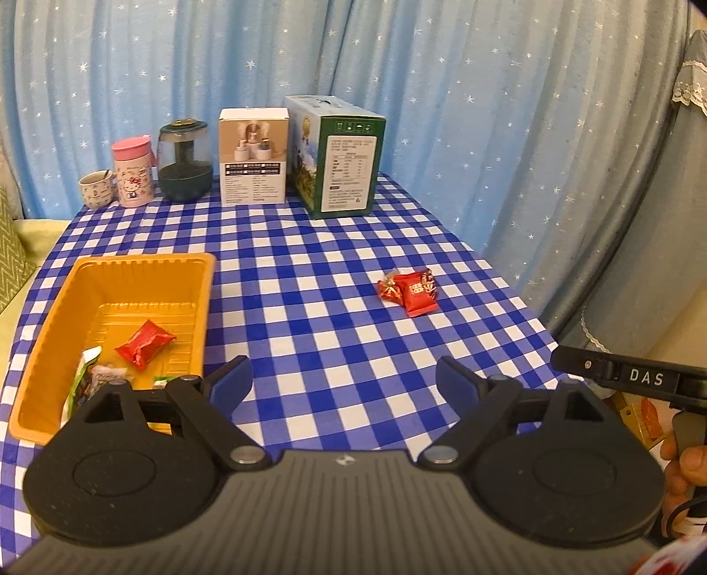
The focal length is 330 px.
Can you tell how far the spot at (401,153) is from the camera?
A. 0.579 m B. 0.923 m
B
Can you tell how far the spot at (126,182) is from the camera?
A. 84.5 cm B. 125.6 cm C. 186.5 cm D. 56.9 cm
D
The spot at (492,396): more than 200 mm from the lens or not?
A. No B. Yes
A
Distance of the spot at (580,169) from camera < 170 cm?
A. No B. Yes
B
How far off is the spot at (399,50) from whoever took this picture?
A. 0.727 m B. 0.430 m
A
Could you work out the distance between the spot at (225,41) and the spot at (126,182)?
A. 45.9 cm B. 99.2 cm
A
